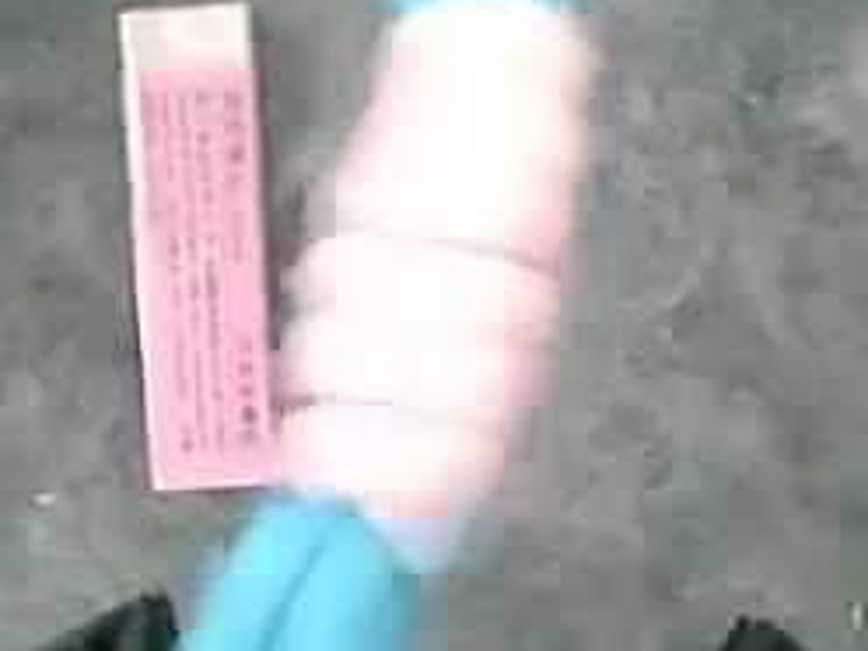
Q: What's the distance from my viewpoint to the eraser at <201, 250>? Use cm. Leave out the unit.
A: 19
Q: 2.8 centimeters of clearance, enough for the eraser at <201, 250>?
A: Yes.
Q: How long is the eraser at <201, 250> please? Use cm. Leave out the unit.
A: 6
